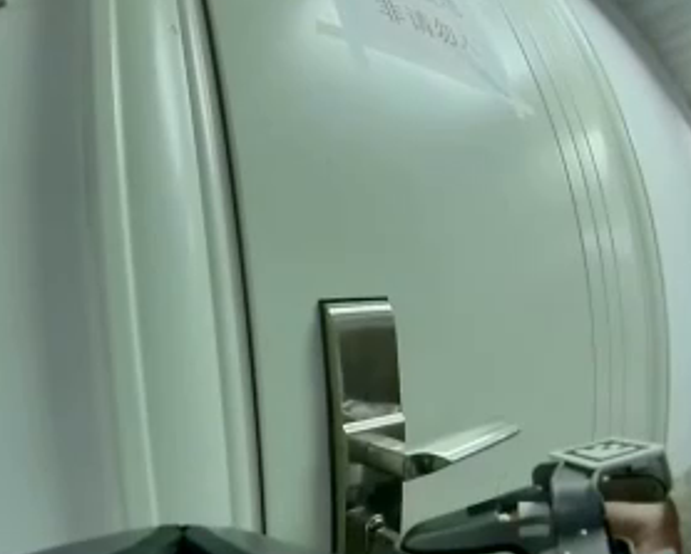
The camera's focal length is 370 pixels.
**Question:** The spot at pixel [386, 465] or the spot at pixel [105, 162]: which one is nearer the camera?
**Answer:** spot at pixel [105, 162]

**Question:** What's the depth of the spot at pixel [128, 324] in this frame? I need it in m. Number only.
**Answer:** 0.198

**Question:** Estimate the extra distance from the camera to the spot at pixel [418, 152] compared with the spot at pixel [123, 339]. I need it in m. Number only.
**Answer:** 0.212

**Question:** From the camera, how far is the spot at pixel [63, 36]? I need it in m. Number only.
**Answer:** 0.229

